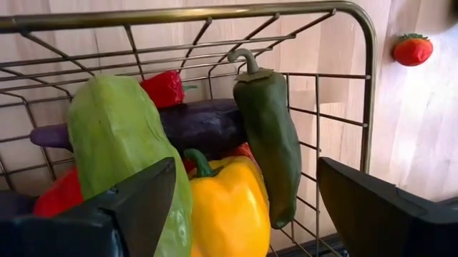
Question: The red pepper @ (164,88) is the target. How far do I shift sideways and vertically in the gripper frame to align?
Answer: Aligning the claw with the red pepper @ (164,88) in the end effector's frame takes 6.0cm to the left and 2.1cm up.

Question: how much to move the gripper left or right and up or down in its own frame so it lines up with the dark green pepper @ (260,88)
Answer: Move the gripper 0.9cm to the right and 2.7cm up.

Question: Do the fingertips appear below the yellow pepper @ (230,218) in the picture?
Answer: No.

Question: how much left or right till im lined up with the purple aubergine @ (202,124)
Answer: It's 3.1cm to the left.

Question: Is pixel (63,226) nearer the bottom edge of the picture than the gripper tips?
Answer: Yes.

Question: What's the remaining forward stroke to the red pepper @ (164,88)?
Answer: Looks like 8.4cm.

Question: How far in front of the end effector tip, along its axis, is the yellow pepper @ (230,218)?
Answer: Around 1.9cm to go.

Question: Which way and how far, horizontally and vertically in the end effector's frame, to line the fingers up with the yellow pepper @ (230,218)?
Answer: In the gripper's frame, pointing the fingers straight at the yellow pepper @ (230,218) calls for a shift of 1.0cm to the left and 4.7cm down.

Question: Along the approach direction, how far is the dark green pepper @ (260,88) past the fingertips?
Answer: Around 5.1cm forward.

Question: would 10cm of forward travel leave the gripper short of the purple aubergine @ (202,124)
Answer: No.

